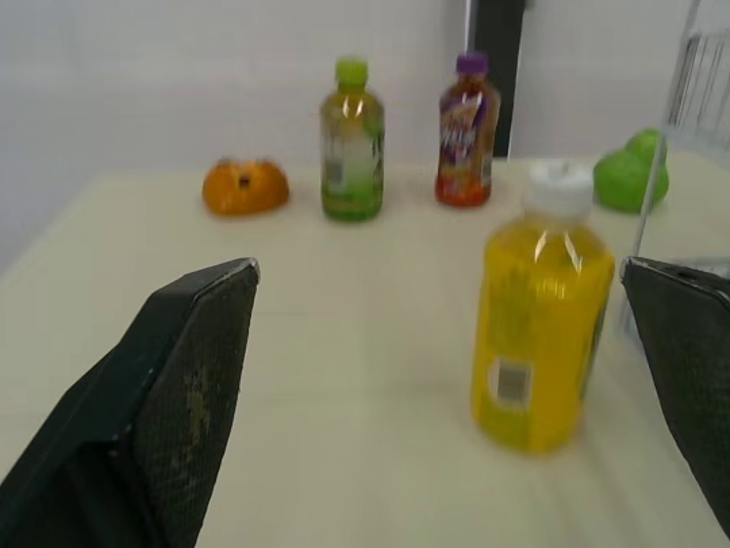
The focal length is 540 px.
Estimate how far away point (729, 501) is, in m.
0.072
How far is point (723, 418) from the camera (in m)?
0.073
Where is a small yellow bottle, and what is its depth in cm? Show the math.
Position in the image: (540, 310)
Opposite edges: (481, 292), (603, 319)
Span in the image = √((603 − 481)² + (319 − 292)²) = 125 px
Real span ≈ 5.8 cm
Distance from the camera = focal length × real span / span in the image = 540 × 5.8 / 125 = 25.1 cm
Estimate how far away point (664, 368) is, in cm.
8.8
